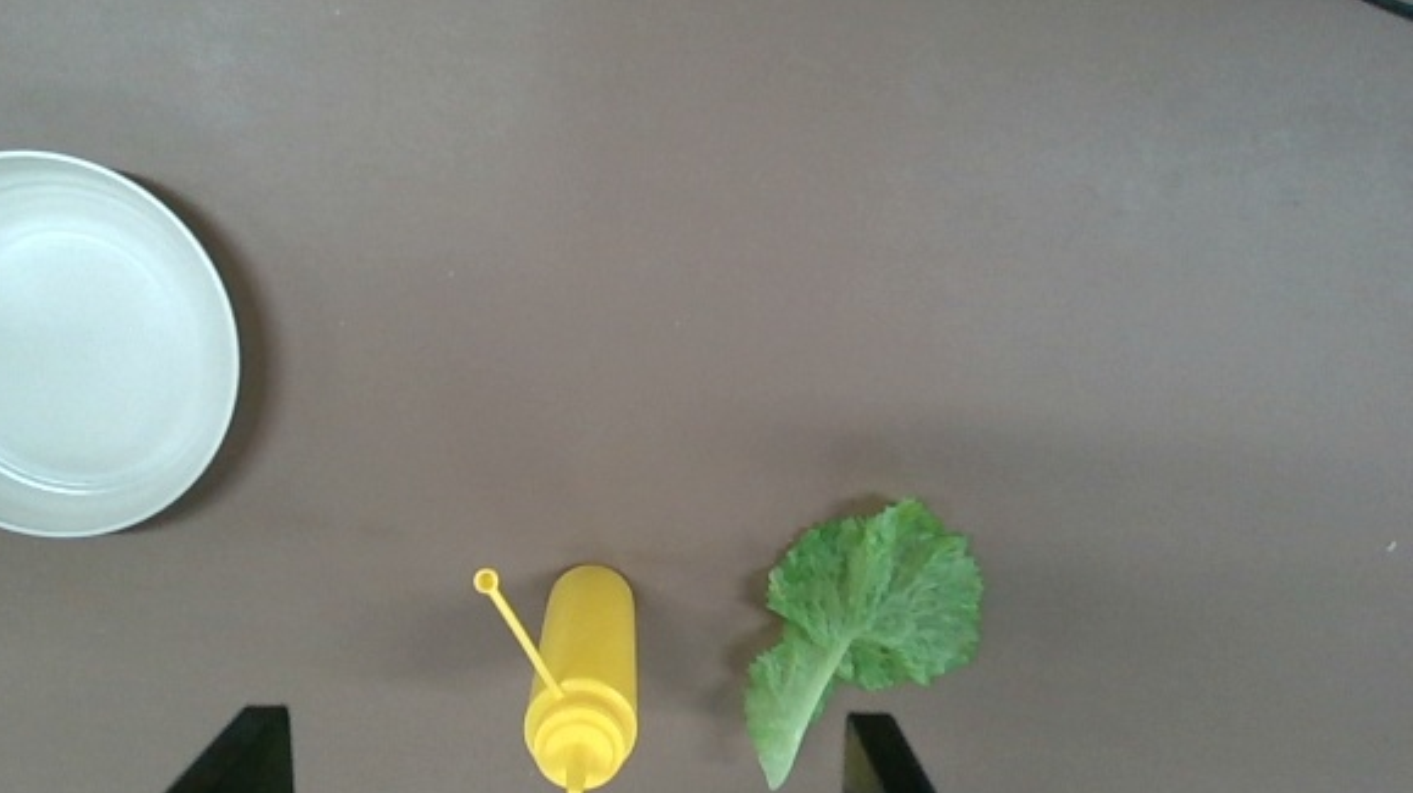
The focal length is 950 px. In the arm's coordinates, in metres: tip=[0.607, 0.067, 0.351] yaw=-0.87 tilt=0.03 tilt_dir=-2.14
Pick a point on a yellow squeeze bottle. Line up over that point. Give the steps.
Yellow squeeze bottle: pixel (579, 721)
Spot straight below the gripper: (605, 405)
Error right in the image ≈ -0.010 m
Error up in the image ≈ -0.105 m
Image right, in the arm's axes = (cos(yaw), sin(yaw)) = (cos(-0.87), sin(-0.87)) = (0.645, -0.764)
Image up, in the arm's axes = (-sin(yaw), cos(yaw)) = (0.764, 0.645)
Move = error right · image right + error up · image up = -0.010 · (0.645, -0.764) + (-0.105) · (0.764, 0.645) = (-0.087, -0.060) m
New position = tip + move = (0.607, 0.067) + (-0.087, -0.060) = (0.520, 0.007) m
Distance to move = √((-0.087)² + (-0.060)²) = 0.106 m
Lined up before moving (within 0.02 m)? 0.106 ≥ 0.02, so no
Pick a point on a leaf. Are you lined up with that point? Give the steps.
Leaf: pixel (872, 594)
Spot straight below the gripper: (605, 405)
Error right in the image ≈ 0.142 m
Error up in the image ≈ -0.101 m
Image right, in the arm's axes = (cos(yaw), sin(yaw)) = (cos(-0.87), sin(-0.87)) = (0.645, -0.764)
Image up, in the arm's axes = (-sin(yaw), cos(yaw)) = (0.764, 0.645)
Move = error right · image right + error up · image up = 0.142 · (0.645, -0.764) + (-0.101) · (0.764, 0.645) = (0.014, -0.174) m
New position = tip + move = (0.607, 0.067) + (0.014, -0.174) = (0.621, -0.107) m
Distance to move = √(0.014² + (-0.174)²) = 0.175 m
Lined up (within 0.02 m)? 0.175 ≥ 0.02, so no
